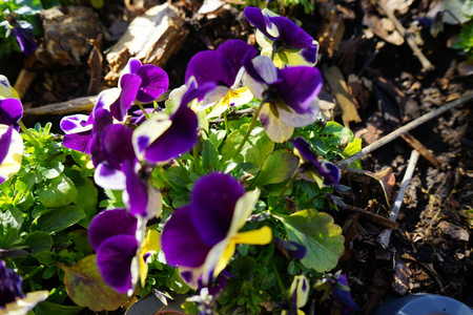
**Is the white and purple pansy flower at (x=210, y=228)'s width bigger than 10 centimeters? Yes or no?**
No

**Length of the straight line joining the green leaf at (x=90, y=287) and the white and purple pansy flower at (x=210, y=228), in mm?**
97

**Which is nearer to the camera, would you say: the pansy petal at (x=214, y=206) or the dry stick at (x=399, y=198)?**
pansy petal

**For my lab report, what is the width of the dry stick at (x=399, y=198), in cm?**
0.4

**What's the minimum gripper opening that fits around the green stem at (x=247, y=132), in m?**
0.002

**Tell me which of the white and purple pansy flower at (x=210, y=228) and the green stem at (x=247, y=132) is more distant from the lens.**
green stem

